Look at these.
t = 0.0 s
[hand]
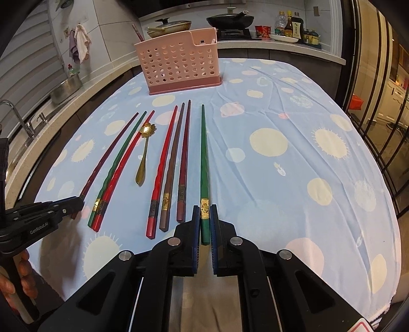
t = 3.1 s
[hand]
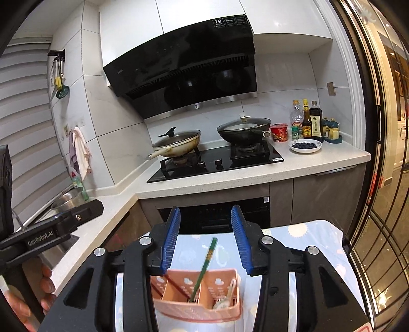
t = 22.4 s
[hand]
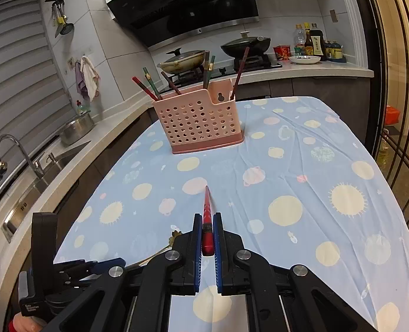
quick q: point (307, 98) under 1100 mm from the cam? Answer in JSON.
{"estimate": true}
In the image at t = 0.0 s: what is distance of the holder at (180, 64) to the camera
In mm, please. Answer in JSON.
{"estimate_mm": 289}
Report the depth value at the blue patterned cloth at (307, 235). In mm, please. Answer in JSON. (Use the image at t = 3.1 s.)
{"estimate_mm": 360}
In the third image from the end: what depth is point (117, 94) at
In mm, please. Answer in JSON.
{"estimate_mm": 436}
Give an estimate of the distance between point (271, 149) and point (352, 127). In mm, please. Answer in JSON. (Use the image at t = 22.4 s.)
{"estimate_mm": 879}
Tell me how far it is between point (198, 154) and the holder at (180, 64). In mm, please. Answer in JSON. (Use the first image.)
{"estimate_mm": 241}
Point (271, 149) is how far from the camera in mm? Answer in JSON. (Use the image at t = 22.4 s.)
{"estimate_mm": 363}
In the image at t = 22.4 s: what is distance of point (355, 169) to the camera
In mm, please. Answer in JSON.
{"estimate_mm": 247}
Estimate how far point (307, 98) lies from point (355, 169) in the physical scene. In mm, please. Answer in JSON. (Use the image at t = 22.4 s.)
{"estimate_mm": 386}
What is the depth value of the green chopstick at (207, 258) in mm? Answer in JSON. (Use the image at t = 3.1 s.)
{"estimate_mm": 211}
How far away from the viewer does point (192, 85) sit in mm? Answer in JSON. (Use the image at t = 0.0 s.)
{"estimate_mm": 331}
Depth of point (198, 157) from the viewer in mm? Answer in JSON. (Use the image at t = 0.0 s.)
{"estimate_mm": 191}
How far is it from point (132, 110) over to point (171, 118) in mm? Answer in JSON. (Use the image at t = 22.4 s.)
{"estimate_mm": 614}
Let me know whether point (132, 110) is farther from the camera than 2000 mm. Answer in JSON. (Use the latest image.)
{"estimate": false}
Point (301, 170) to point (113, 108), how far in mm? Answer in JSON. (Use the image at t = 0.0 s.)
{"estimate_mm": 446}
